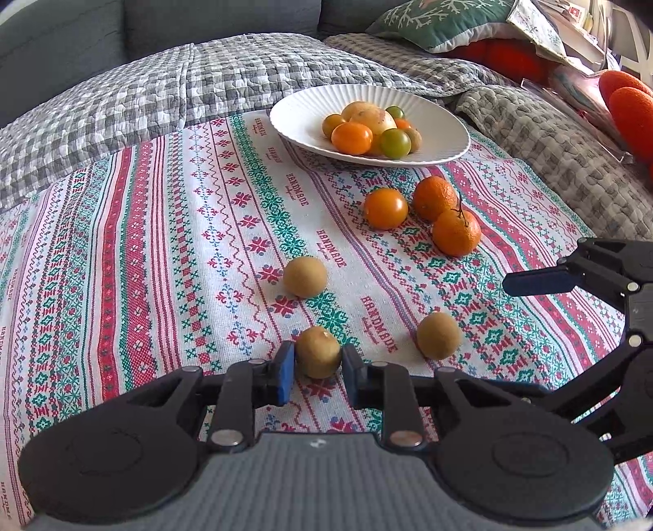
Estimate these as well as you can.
the spot at (369,137) z-depth: 24.6 centimetres
estimated depth of the spot at (210,33): 57.9 centimetres
spatial distance the spot at (369,137) to the spot at (260,306): 17.3 centimetres
depth of the spot at (324,294): 19.9 centimetres
point-to-point distance the spot at (566,267)–the spot at (79,124): 54.5 centimetres
